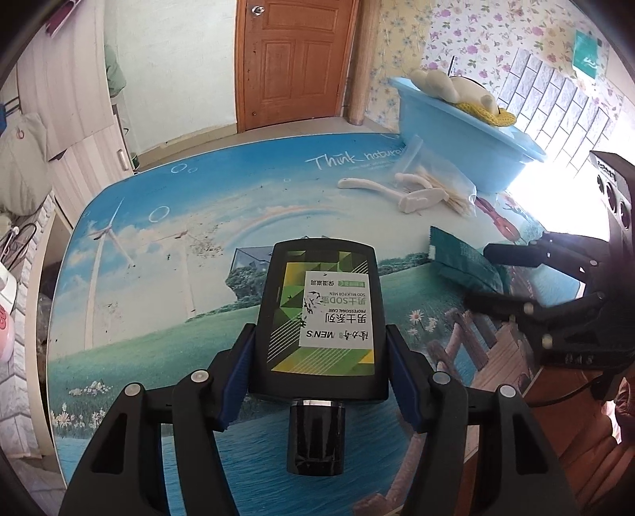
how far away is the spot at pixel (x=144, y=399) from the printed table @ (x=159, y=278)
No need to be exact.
roughly 10 cm
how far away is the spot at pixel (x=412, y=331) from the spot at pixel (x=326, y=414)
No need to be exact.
roughly 8 cm
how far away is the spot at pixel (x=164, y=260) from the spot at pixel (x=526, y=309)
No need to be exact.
roughly 24 cm
